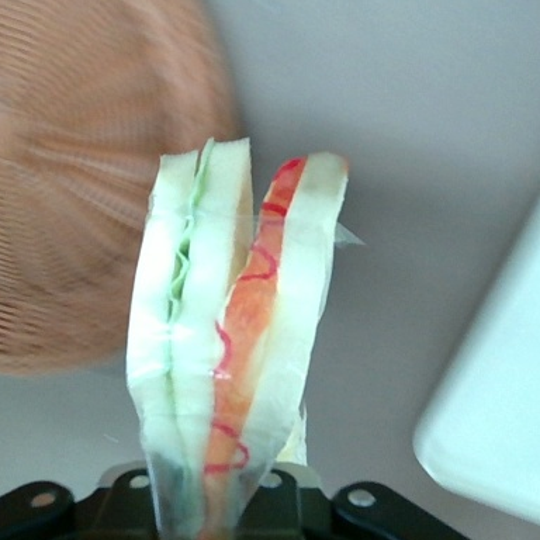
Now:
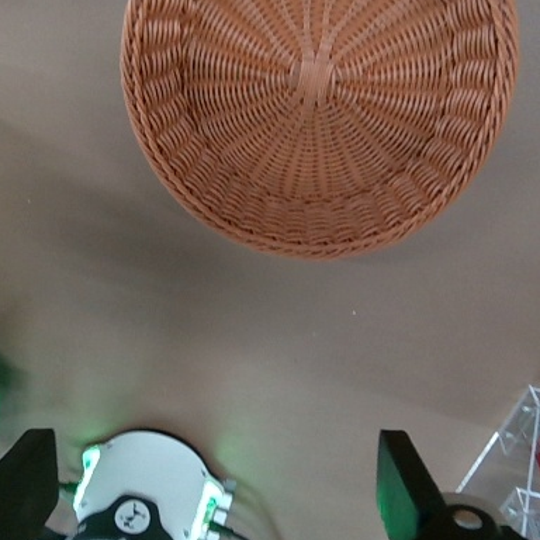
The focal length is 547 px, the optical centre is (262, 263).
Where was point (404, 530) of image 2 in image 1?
on the gripper
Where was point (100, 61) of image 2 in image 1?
out of view
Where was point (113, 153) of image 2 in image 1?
out of view
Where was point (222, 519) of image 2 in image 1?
out of view
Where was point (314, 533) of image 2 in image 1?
out of view
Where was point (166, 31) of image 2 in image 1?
out of view
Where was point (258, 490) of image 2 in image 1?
out of view
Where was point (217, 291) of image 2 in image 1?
out of view
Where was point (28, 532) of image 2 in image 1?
on the gripper
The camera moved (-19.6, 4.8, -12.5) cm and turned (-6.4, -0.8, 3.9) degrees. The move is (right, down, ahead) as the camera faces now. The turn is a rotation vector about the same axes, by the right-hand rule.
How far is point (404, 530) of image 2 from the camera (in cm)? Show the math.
In image 1: it moves with the camera, so can't triangulate
Depth: about 12.0 cm
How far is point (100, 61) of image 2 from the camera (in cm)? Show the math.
In image 1: out of view, so can't triangulate
Depth: about 47.2 cm
